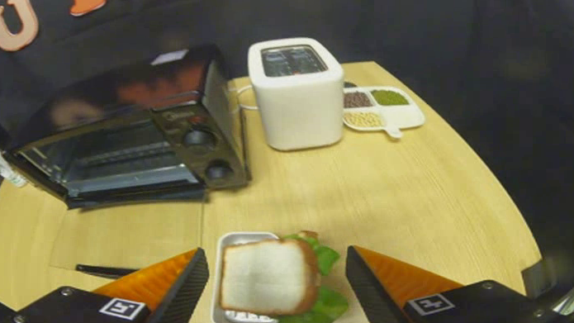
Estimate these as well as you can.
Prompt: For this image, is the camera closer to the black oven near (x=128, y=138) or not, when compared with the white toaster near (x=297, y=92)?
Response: nope

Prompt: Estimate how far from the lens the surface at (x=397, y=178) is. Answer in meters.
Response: I'd say 0.364 meters.

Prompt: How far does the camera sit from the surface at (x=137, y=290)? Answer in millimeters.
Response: The surface at (x=137, y=290) sits about 91 millimeters away.

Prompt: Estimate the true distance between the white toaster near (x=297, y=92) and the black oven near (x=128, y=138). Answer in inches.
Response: I get 12.7 inches.

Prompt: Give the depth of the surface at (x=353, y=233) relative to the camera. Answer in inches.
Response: Around 12.5 inches.

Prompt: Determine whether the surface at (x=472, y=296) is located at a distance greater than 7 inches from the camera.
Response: nope

